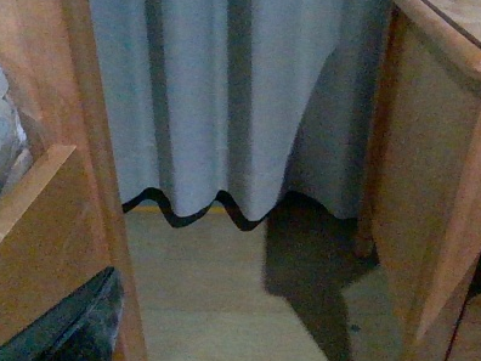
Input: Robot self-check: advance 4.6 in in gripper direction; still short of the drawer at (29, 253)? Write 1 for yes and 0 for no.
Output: 1
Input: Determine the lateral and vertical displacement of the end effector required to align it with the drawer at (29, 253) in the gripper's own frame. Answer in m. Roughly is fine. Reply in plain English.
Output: To center the drawer at (29, 253) on the tool axis, the gripper moves 0.18 m left and 0.14 m down.
